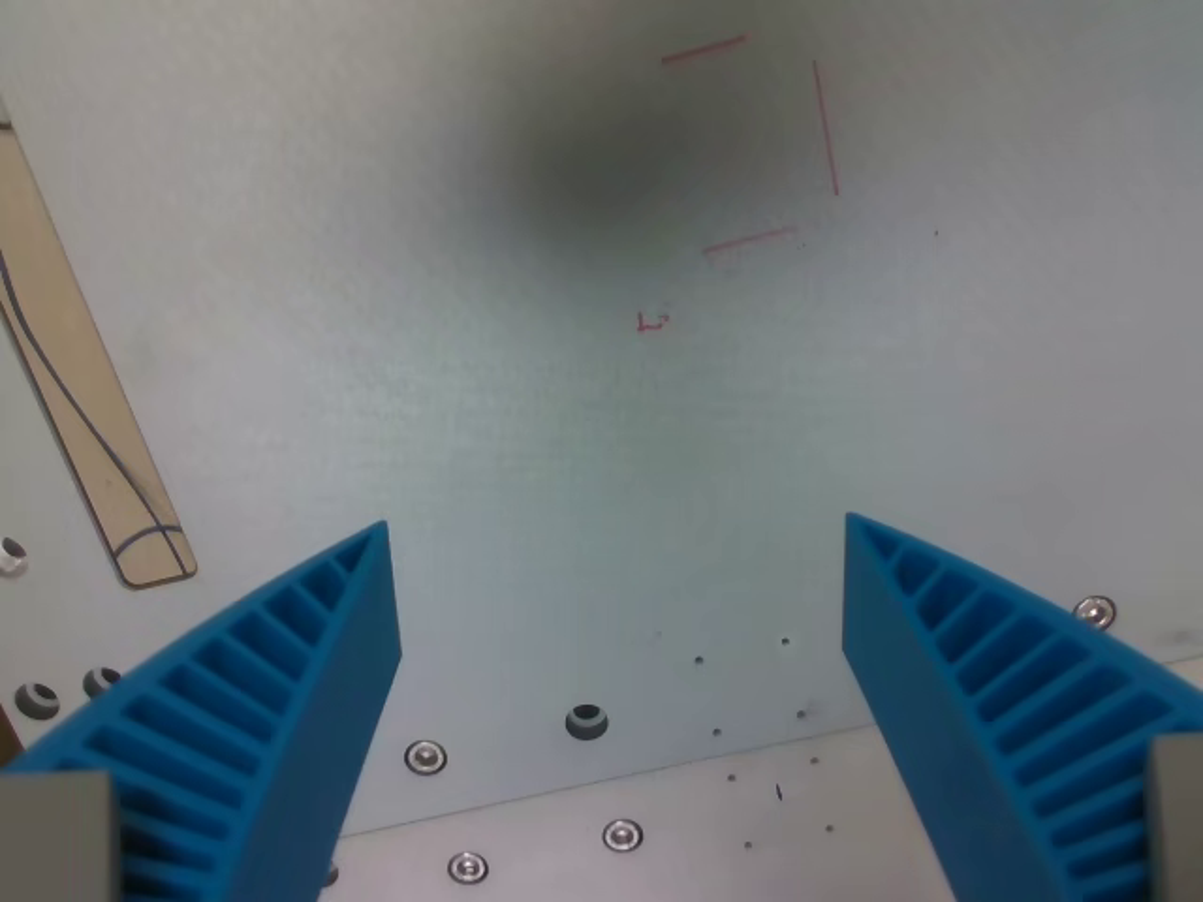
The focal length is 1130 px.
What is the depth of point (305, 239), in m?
0.38
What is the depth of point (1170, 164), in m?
0.37
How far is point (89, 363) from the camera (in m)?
0.39
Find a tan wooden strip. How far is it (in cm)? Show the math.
Pixel: (76, 378)
Edges: (30, 377), (104, 346)
Size in the image = sqrt((104 - 30)**2 + (377 - 346)**2) = 80 px
True size ~ 2.9 cm
Depth = focal length * true size / size in the image = 1130 * 2.9 / 80 = 41.0 cm
